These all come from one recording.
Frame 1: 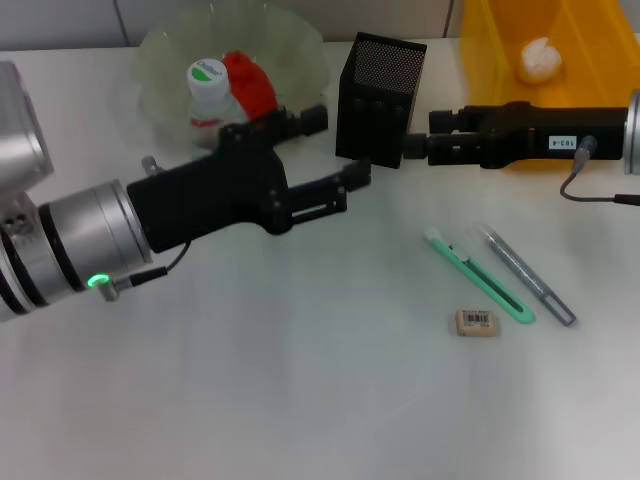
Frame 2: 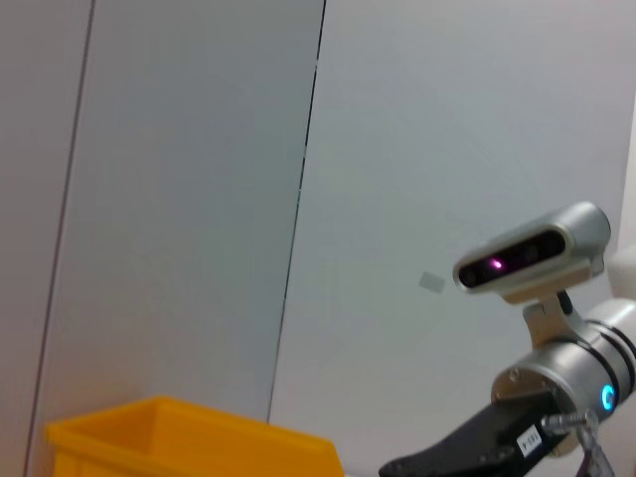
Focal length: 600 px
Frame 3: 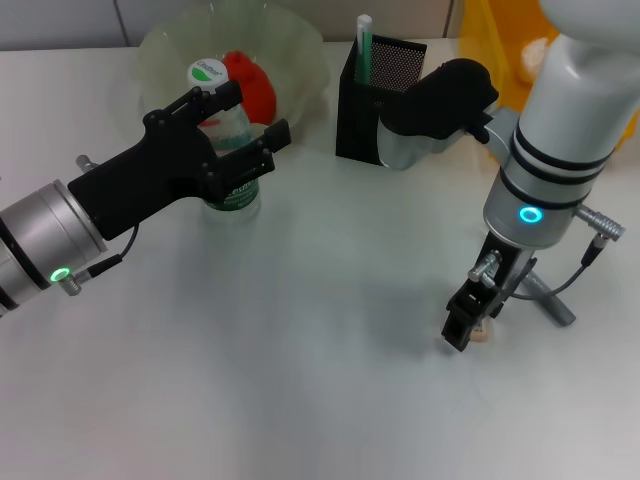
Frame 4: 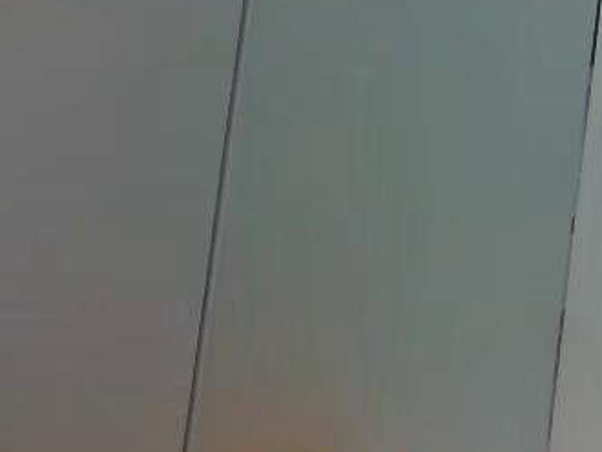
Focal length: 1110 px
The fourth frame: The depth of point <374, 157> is 0.642 meters.
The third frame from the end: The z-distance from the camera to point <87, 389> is 0.520 meters.
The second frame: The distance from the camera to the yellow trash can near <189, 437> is 0.566 meters.
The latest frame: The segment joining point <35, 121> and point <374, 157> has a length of 0.243 meters.
